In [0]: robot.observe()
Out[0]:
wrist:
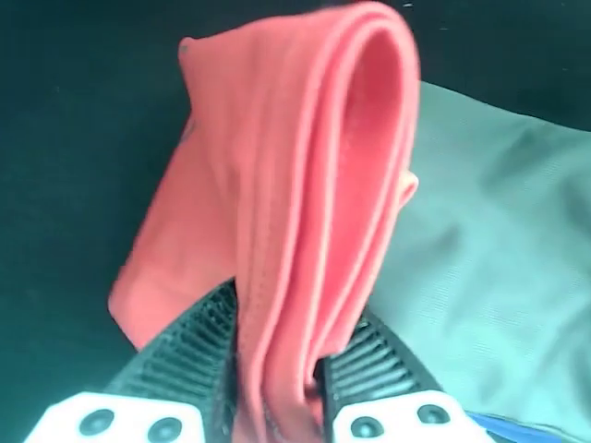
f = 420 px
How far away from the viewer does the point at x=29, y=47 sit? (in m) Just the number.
0.229

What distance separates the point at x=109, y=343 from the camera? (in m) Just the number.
0.227

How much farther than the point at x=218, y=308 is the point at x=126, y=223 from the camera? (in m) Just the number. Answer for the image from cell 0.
0.122

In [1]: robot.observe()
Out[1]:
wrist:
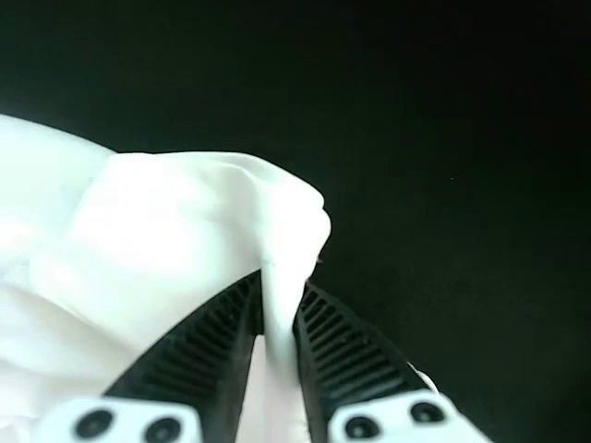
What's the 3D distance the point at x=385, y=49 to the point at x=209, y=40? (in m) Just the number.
0.089

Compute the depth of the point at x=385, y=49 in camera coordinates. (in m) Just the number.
0.214

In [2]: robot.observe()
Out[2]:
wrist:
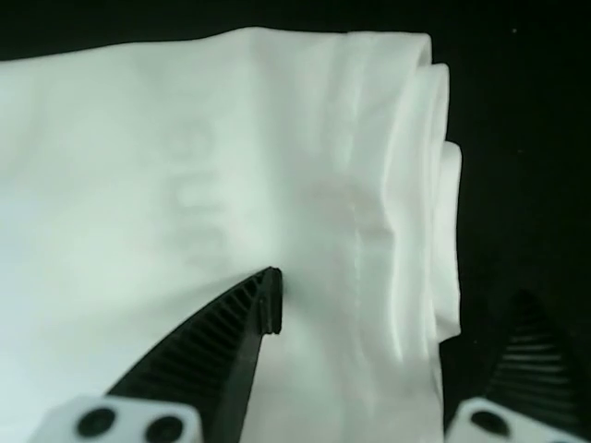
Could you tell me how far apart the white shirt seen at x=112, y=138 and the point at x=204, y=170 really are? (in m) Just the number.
0.035

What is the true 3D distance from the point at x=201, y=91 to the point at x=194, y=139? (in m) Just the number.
0.018

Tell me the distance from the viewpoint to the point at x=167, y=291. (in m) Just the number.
0.149

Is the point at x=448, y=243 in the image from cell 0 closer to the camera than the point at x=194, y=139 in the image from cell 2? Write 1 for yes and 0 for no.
0

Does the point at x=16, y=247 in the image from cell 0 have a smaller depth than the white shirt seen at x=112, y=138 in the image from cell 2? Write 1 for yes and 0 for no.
0

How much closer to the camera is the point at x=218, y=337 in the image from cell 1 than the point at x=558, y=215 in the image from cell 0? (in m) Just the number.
0.108

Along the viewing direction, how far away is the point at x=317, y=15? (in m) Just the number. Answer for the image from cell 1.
0.209

